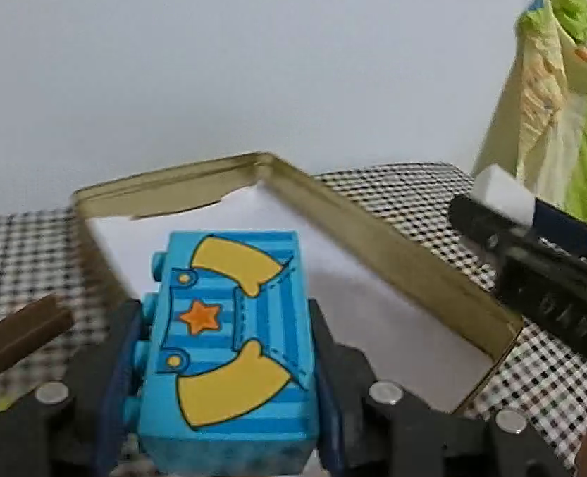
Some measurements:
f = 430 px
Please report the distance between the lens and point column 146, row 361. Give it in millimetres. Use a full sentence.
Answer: The distance from the camera to point column 146, row 361 is 91 millimetres.
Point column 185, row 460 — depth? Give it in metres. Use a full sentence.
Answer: From where the picture was taken, point column 185, row 460 is about 0.088 metres away.
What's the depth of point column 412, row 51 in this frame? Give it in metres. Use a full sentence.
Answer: Point column 412, row 51 lies at roughly 0.480 metres from the camera.
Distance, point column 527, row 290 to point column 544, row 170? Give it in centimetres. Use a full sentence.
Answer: As the crow flies, point column 527, row 290 to point column 544, row 170 is 55.5 centimetres.
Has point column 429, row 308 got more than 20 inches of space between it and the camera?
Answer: No
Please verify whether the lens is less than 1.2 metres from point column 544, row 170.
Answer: Yes
